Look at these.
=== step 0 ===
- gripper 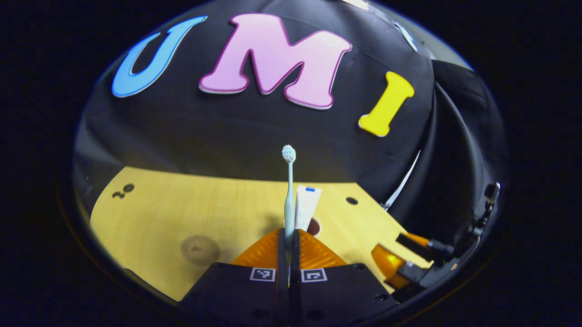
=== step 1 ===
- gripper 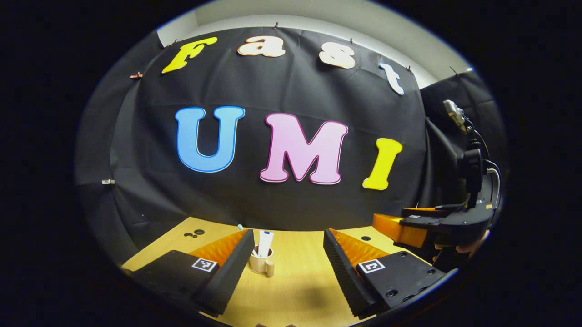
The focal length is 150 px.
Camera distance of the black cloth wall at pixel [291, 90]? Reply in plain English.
It's about 54.2 cm away.
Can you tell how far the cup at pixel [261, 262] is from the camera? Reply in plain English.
Approximately 36.5 cm.
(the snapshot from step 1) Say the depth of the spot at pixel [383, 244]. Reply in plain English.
It's about 53.1 cm away.
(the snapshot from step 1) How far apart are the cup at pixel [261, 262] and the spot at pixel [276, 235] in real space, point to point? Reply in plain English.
Looks like 27.3 cm.
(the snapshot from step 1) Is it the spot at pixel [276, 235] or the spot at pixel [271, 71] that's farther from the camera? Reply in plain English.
The spot at pixel [276, 235] lies farther out.
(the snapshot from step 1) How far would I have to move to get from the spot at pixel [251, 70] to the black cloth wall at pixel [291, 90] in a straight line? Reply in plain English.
I'd say 22.4 cm.
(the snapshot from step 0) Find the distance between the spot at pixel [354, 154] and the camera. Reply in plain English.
Roughly 52.0 cm from the viewpoint.
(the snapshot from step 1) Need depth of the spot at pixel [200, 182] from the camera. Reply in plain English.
Roughly 56.0 cm.
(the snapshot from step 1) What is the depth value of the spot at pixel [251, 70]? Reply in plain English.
About 50.2 cm.
